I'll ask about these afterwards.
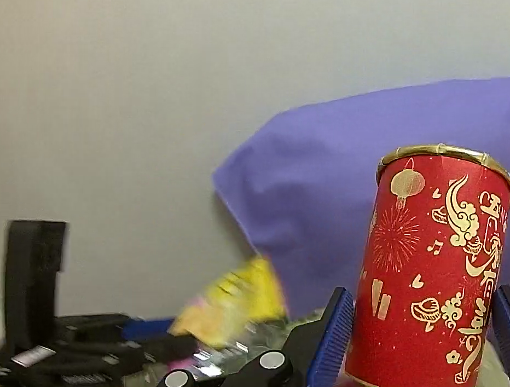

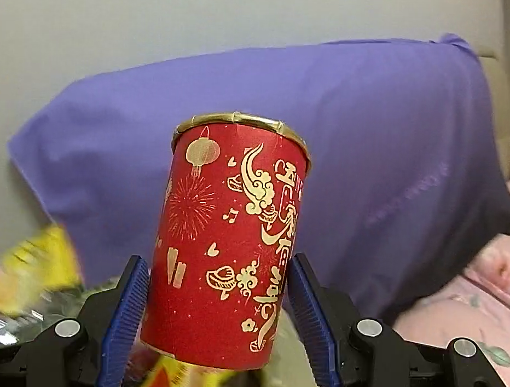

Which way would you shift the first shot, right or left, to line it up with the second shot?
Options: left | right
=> left
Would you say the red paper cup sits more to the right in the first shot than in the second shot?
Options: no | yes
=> yes
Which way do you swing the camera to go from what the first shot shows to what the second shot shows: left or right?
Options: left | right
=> right
